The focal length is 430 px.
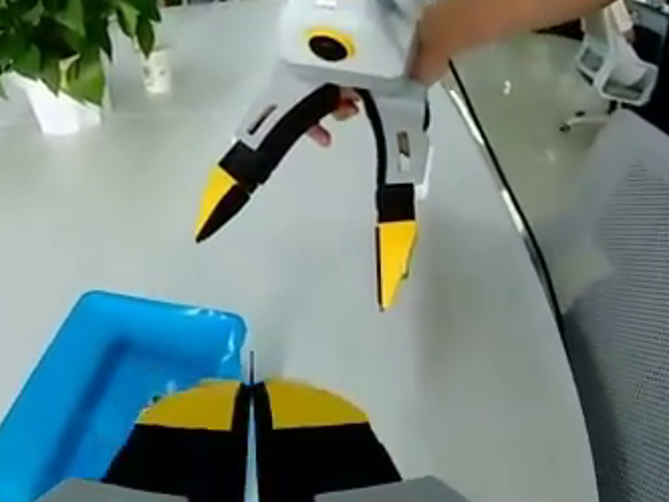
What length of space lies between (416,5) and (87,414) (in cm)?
32.8

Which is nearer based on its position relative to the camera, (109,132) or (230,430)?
(230,430)

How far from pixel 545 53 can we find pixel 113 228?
4.466m

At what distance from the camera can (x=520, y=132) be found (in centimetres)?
227.7

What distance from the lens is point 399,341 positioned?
314 millimetres

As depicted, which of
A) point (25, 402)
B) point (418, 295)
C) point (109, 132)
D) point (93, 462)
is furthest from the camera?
point (109, 132)

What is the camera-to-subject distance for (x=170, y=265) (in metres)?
0.364

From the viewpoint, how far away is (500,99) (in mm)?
2627

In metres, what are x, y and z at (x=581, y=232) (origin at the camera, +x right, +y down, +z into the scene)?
(0.234, -0.008, 0.353)

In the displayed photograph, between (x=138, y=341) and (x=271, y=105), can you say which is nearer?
(x=271, y=105)

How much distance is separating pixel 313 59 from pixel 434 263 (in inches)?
8.56

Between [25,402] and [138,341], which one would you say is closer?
[25,402]

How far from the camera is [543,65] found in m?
3.314

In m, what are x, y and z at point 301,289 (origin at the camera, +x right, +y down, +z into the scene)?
(-0.027, 0.032, 0.351)

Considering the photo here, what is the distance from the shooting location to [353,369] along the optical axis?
29.6cm

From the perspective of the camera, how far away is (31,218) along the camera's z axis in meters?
0.401

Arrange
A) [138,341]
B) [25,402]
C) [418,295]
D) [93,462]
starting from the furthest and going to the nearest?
1. [418,295]
2. [138,341]
3. [93,462]
4. [25,402]

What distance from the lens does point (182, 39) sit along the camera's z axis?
39.22 inches

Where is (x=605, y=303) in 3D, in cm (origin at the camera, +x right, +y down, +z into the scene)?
(23.6, 5.3, 31.2)

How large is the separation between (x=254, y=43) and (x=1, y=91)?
62.6 cm

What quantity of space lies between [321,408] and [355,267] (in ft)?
0.909

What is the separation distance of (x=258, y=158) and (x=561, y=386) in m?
0.275

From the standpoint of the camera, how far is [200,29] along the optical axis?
108.2cm
